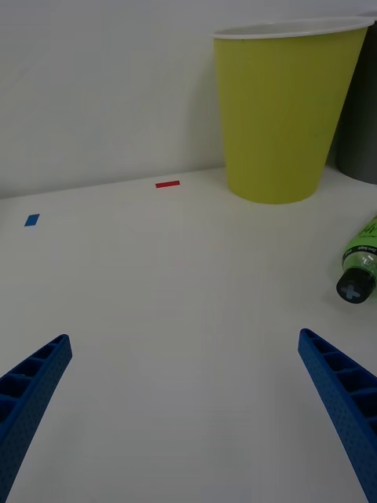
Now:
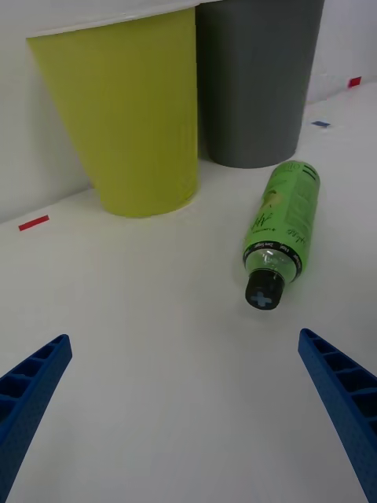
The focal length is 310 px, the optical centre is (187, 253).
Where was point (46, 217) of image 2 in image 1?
[178, 182]
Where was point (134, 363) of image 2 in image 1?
[229, 307]
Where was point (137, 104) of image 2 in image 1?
[290, 105]
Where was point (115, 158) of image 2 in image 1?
[254, 146]
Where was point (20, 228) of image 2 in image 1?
[156, 186]
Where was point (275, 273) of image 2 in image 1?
[370, 275]
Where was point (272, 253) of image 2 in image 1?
[372, 258]
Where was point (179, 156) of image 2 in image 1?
[310, 157]
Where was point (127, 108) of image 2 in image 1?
[280, 108]
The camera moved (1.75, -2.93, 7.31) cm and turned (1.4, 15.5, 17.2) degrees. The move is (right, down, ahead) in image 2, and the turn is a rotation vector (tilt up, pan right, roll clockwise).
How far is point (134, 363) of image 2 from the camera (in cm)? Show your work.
Same point in image 1: (229, 307)
Lens distortion: small
Without the rotation = (229, 307) rotated by (-1.4, -15.5, -17.2) degrees = (161, 312)
Shift in y = 312 - 363 = -51 px
Pixels from centre = 312 - 253 = 59 px
Depth = (focal length · move down - pixels from centre · move ahead) / shift = (310 · (-2.93) - 59 · 7.31) / (-51) = (-908.3 - 431.29) / (-51) = -1339.59 / (-51) = 26.3 cm
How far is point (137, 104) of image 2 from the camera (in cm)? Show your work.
Same point in image 1: (290, 105)
Lens distortion: small
Without the rotation = (290, 105) rotated by (-1.4, -15.5, -17.2) degrees = (159, 108)
Shift in x = 159 - 137 = 22 px
Pixels from centre = 159 - 187 = -28 px
Depth = (focal length · move right - pixels from centre · move ahead) / shift = (310 · 1.75 - (-28) · 7.31) / 22 = (542.5 - (-204.68)) / 22 = 747.18 / 22 = 34.0 cm
